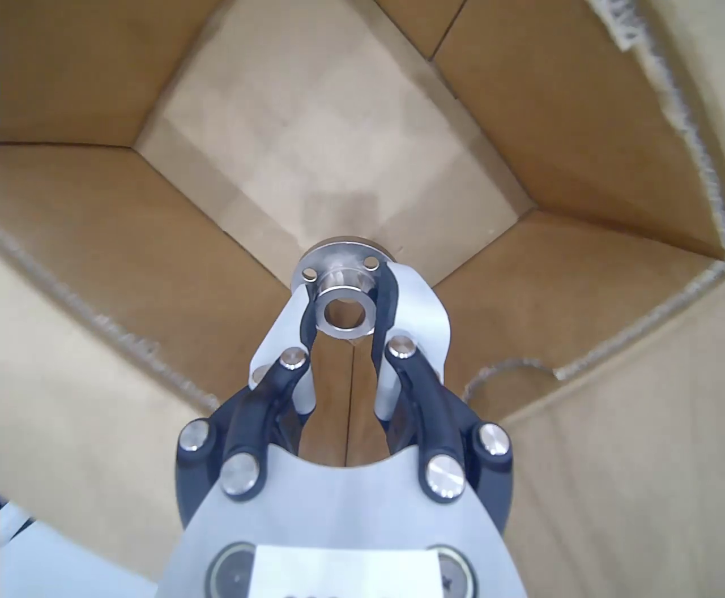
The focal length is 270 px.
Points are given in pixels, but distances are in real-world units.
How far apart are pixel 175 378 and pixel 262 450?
0.332ft

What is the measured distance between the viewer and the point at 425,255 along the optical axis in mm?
254

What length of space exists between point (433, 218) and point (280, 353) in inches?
7.65

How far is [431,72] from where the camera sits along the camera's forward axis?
19.6 centimetres

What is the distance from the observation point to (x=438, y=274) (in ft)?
0.854

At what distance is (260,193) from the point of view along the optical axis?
24.2 cm

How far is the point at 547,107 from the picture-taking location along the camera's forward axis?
5.02 inches

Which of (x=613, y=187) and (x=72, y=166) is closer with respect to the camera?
(x=613, y=187)

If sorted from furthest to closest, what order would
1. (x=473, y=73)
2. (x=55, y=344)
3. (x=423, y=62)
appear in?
(x=423, y=62)
(x=473, y=73)
(x=55, y=344)

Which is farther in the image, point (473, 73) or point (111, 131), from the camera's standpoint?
point (111, 131)

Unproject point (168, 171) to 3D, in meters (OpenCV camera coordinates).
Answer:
(-0.164, -0.105, 0.239)

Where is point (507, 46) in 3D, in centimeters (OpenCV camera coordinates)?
(7.7, -11.6, 11.8)

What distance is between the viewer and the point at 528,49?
109 millimetres

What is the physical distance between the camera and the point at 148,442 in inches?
5.26

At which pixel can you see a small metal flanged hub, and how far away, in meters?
(342, 311), 0.136 meters

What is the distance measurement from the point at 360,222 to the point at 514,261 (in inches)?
5.15

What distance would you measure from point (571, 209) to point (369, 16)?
0.202 meters

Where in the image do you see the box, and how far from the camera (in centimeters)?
(318, 141), 22.2 centimeters

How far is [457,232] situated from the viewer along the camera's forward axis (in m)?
0.242
